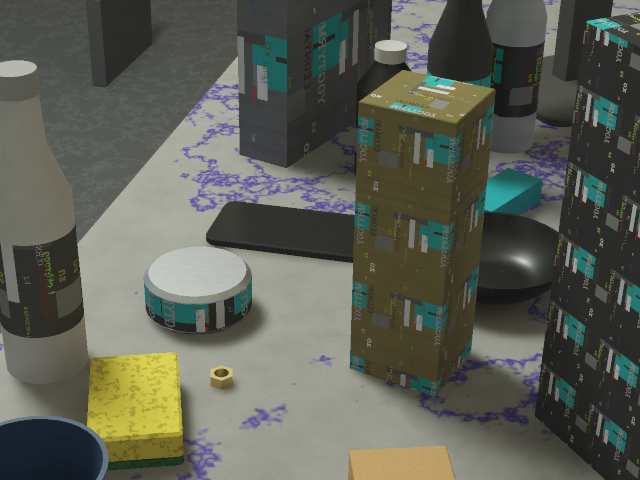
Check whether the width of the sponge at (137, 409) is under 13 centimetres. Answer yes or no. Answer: Yes
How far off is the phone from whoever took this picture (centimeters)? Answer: 104.7 centimetres
